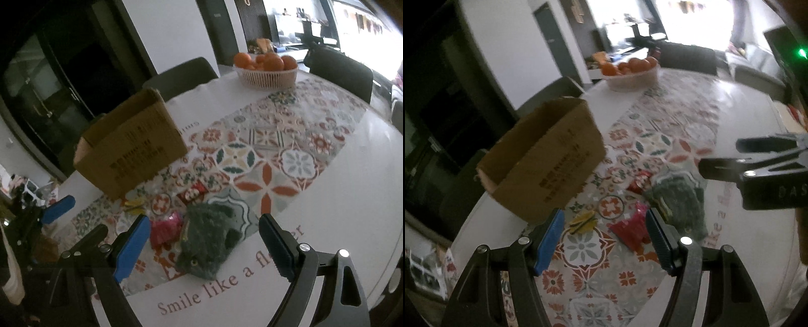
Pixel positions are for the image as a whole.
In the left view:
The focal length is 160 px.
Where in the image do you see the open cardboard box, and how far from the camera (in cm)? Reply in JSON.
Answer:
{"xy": [131, 148], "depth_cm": 28.4}

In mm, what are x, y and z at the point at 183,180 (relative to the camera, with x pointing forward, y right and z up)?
(325, -44, -15)

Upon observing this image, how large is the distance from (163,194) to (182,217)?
7.5cm

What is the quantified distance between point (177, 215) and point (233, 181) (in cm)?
11.9

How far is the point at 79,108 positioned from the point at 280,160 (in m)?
1.60

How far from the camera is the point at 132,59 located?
1066 mm

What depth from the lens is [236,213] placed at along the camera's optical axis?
0.25 metres

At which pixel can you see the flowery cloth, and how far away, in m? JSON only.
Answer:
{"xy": [264, 161], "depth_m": 0.294}

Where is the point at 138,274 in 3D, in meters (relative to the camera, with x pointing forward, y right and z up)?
(0.227, -0.122, -0.188)

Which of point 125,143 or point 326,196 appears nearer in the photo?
point 326,196

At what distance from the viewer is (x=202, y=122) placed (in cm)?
42.7

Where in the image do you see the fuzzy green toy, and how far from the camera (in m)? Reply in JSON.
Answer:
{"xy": [207, 241], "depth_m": 0.209}

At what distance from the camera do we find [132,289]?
0.21m

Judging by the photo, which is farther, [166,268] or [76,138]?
[76,138]

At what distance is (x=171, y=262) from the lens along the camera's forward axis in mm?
229

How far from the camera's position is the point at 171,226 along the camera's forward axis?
0.25 m

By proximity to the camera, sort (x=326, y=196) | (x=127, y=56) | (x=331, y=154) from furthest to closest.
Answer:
1. (x=127, y=56)
2. (x=331, y=154)
3. (x=326, y=196)

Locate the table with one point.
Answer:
(340, 201)

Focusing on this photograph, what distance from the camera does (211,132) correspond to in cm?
38.8

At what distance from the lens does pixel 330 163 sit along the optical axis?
242mm

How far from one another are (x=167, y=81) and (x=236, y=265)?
71.8 centimetres
